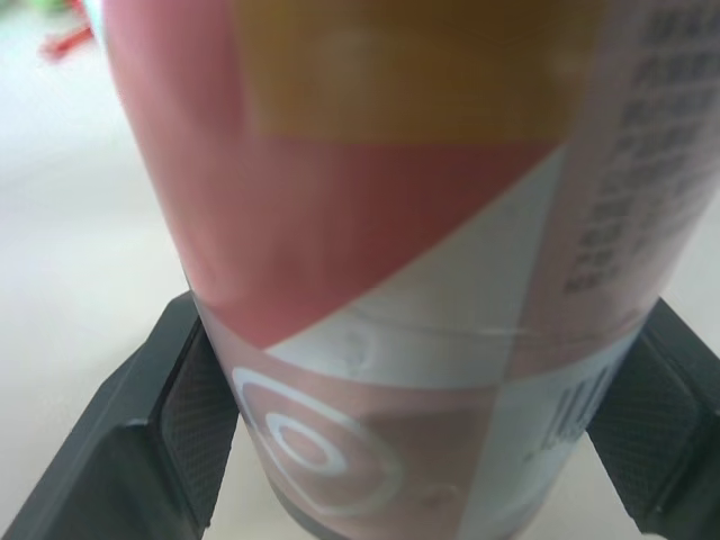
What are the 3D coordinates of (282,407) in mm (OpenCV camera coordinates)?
(-10, 19, 59)

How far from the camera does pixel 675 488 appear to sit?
0.06 m

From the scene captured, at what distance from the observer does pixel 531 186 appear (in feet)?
0.15

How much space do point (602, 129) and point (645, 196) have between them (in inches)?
0.51

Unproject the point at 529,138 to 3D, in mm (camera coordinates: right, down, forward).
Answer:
(16, -12, 43)

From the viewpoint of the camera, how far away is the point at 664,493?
61 millimetres

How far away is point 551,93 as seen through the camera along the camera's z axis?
0.04m

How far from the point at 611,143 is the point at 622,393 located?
1.65 inches

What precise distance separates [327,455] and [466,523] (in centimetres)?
2.5

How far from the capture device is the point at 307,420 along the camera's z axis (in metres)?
0.06

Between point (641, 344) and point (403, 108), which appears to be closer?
point (403, 108)

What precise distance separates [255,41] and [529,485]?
0.07 meters

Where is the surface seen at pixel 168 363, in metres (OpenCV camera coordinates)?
(-0.027, 0.014, 0.061)

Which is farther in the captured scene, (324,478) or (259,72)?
(324,478)

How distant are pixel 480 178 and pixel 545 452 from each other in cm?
4.3

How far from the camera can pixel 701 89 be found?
0.149 feet

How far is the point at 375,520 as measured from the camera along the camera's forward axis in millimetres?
65

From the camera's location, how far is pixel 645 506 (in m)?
0.06

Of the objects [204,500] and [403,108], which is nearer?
[403,108]

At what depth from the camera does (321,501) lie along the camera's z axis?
0.221 feet
